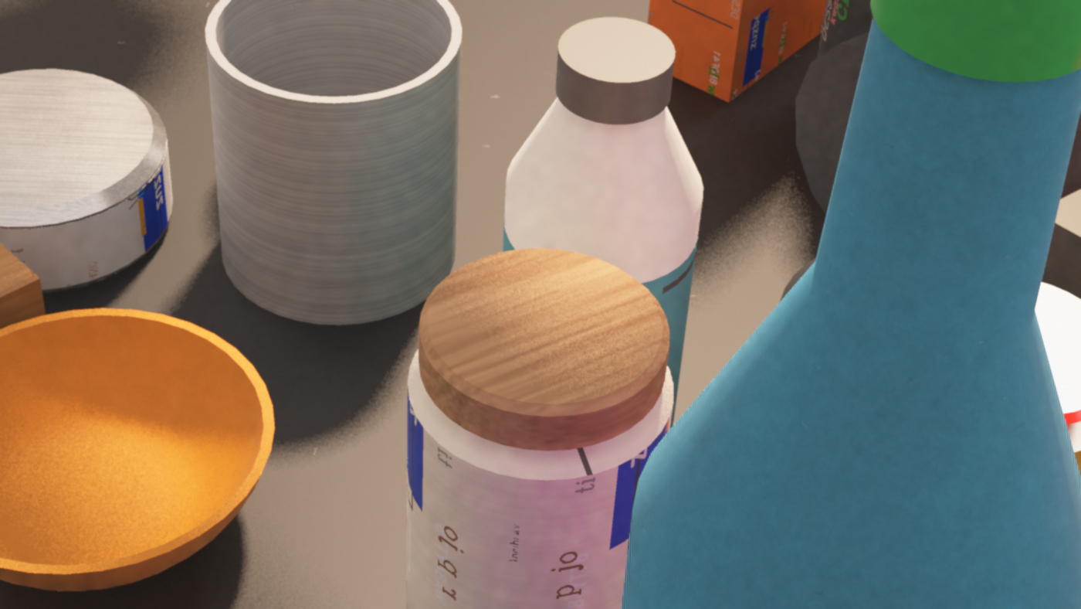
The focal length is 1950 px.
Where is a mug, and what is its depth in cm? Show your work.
Position in the image: (337, 165)
Opposite edges: (215, 162), (458, 162)
Apparent span = 458 - 215 = 243 px
True span ≈ 7.6 cm
Distance from the camera = focal length × true span / apparent span = 1950 × 7.6 / 243 = 61.0 cm
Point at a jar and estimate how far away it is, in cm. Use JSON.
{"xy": [531, 431], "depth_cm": 44.6}
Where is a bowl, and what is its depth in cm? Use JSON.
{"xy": [121, 445], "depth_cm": 57.6}
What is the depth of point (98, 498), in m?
0.560
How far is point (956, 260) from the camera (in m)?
0.259
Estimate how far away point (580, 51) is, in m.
0.498
